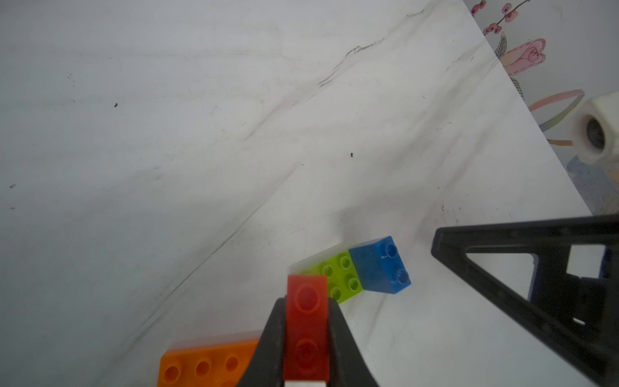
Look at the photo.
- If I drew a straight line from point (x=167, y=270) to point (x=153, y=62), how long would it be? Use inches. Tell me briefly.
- Straight-line distance, point (x=167, y=270) to point (x=153, y=62): 6.5in.
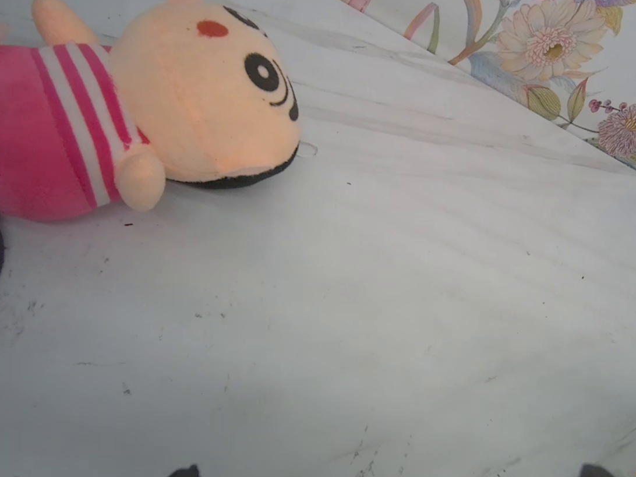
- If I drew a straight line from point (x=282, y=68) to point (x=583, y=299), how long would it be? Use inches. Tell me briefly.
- Straight-line distance, point (x=282, y=68) to point (x=583, y=299): 12.8in.
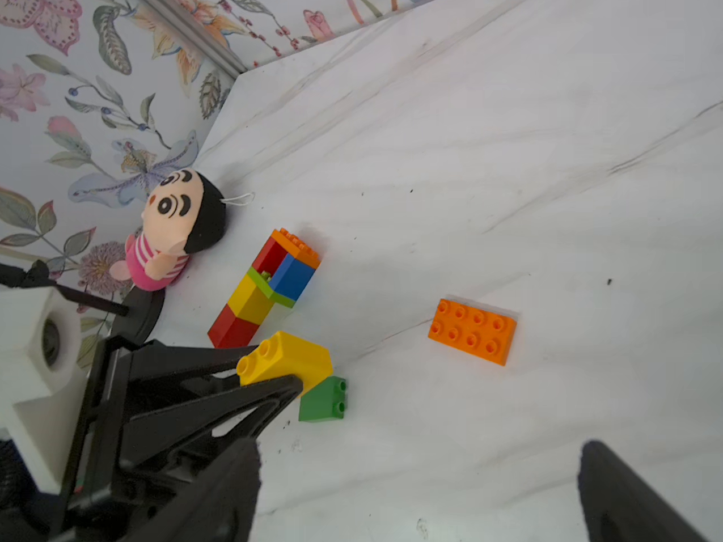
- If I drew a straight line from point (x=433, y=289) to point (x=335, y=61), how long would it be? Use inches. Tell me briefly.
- Straight-line distance, point (x=433, y=289) to point (x=335, y=61): 17.0in.
